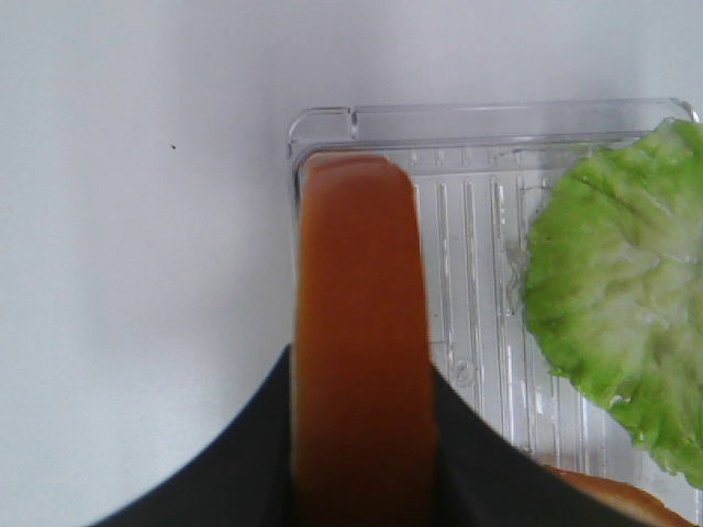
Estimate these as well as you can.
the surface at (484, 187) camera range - 22 cm
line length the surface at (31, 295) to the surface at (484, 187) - 17 cm
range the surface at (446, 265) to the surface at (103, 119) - 14 cm
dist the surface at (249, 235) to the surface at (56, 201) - 7 cm
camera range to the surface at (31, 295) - 19 cm
